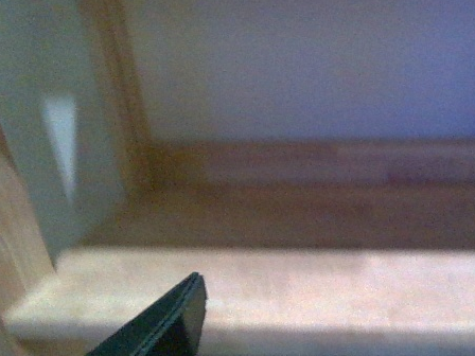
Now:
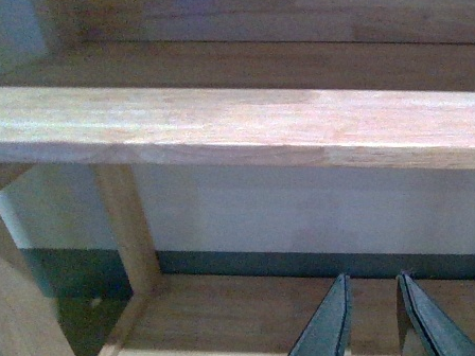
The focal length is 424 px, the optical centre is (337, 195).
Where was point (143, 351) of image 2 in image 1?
out of view
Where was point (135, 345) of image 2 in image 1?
out of view
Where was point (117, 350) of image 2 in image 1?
out of view
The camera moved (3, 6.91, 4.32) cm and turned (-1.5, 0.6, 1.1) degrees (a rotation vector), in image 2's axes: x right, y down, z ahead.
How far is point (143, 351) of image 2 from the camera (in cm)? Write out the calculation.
In image 1: out of view, so can't triangulate
Depth ≈ 65.1 cm
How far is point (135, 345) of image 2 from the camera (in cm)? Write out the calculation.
In image 1: out of view, so can't triangulate
Depth ≈ 65.7 cm
